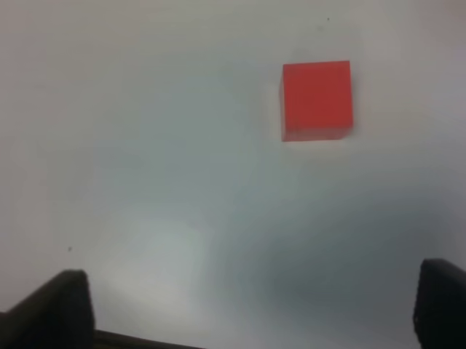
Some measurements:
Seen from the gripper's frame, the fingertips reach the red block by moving 5.2 cm to the right, 1.3 cm up and 16.3 cm forward.
